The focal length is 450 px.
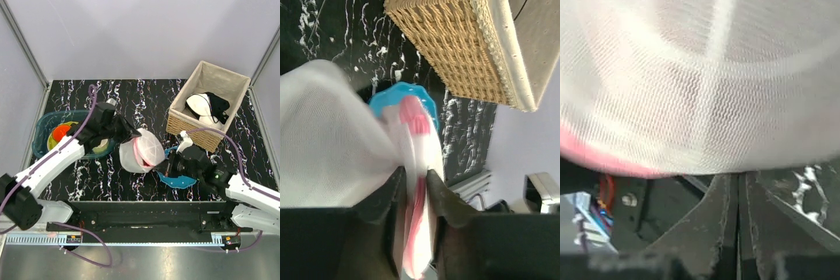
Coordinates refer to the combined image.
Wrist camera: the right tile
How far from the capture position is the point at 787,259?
34 mm

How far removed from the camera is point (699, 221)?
9.8cm

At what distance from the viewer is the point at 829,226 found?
29.8 cm

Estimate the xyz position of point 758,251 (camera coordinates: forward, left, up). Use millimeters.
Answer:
(79, -10, -20)

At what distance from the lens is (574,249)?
0.58 m

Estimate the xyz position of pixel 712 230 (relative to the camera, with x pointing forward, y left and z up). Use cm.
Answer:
(9.2, -0.3, -1.8)

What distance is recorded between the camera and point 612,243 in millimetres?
511

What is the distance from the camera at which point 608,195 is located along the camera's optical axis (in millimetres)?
504

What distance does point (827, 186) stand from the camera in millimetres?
296

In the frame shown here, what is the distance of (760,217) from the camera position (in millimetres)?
98

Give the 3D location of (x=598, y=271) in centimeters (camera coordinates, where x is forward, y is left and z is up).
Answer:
(3.5, 0.8, -1.0)

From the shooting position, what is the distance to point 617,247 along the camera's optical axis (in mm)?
503
